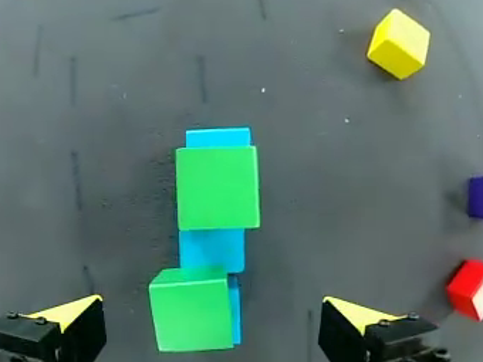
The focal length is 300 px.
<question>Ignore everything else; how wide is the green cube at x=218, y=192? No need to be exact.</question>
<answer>3 cm</answer>
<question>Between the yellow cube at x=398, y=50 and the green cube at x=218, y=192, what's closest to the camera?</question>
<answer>the green cube</answer>
